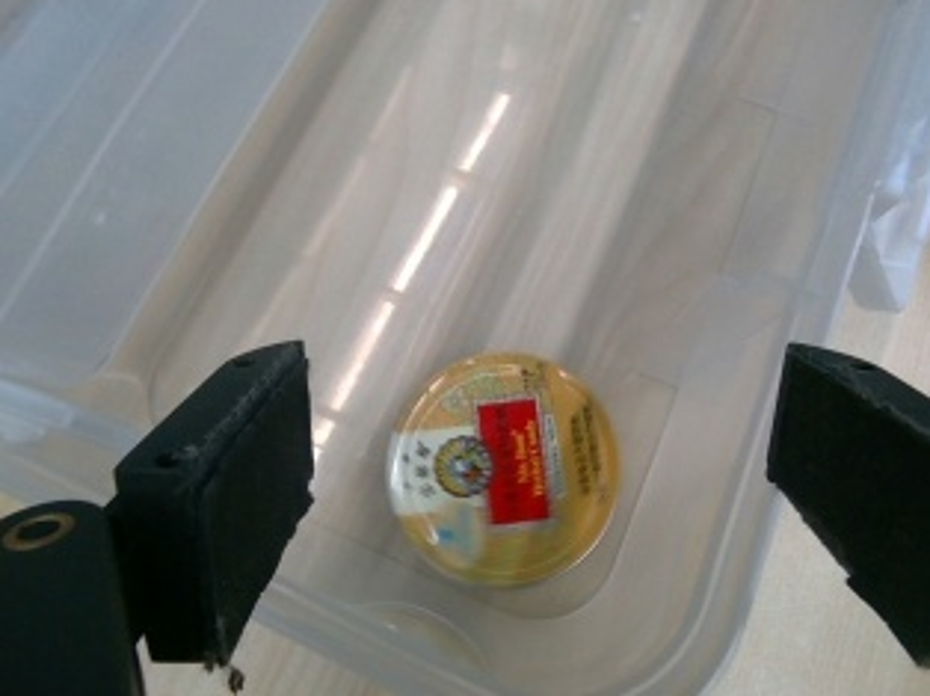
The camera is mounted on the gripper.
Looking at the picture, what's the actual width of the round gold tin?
Approximately 70 millimeters
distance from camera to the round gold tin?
Approximately 195 millimeters
